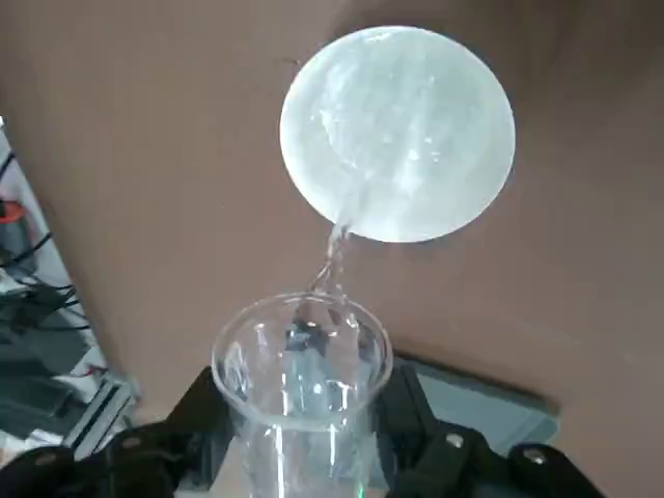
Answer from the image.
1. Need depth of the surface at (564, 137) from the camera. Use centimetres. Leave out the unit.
22.0
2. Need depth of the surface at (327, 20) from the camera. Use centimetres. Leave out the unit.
21.1
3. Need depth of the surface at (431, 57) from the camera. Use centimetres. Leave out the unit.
18.2
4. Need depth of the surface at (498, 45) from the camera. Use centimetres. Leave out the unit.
19.9
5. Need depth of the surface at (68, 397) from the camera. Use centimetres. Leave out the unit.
74.3
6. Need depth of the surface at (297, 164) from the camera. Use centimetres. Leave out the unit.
22.7
